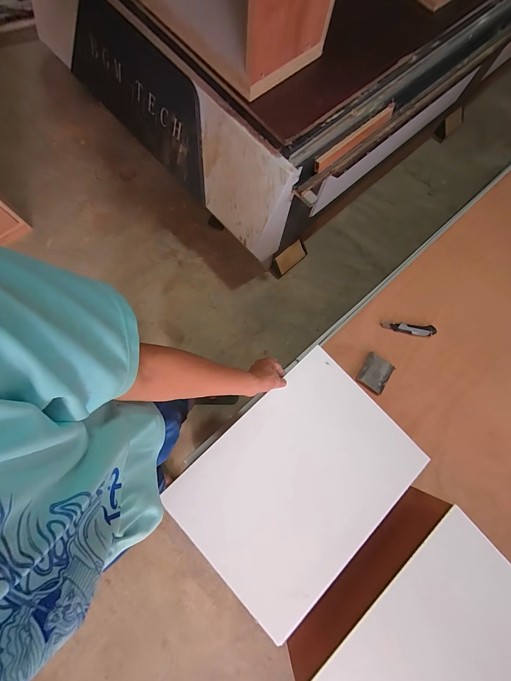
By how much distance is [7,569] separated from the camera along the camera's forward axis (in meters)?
0.181

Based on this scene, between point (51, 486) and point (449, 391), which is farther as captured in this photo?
point (449, 391)

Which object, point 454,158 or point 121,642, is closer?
point 121,642

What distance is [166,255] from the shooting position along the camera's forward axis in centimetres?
146.6

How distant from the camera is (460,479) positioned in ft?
2.754

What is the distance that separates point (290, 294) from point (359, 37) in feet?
2.858

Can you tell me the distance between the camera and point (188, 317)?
1.404 metres

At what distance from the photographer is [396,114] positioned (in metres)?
0.890

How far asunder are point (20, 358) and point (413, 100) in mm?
1253

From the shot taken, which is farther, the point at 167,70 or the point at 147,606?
the point at 147,606

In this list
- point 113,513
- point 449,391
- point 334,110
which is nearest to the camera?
point 113,513

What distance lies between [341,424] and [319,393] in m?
0.081

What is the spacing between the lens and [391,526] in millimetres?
685

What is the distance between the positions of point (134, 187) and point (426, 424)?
1.806m

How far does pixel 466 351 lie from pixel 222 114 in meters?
1.071

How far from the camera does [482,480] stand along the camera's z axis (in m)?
0.832

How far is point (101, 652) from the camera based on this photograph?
1.025 meters

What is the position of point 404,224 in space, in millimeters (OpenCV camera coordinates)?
(770, -599, 1450)

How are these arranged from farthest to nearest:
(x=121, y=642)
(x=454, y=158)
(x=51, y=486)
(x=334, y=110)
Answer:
1. (x=454, y=158)
2. (x=121, y=642)
3. (x=334, y=110)
4. (x=51, y=486)

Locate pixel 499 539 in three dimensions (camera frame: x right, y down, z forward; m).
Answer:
(0.700, 0.571, 0.803)

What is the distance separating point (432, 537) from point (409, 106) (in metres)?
1.227

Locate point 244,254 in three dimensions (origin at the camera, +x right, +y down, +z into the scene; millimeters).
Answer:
(-58, -432, 1407)

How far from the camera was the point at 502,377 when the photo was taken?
0.911 m
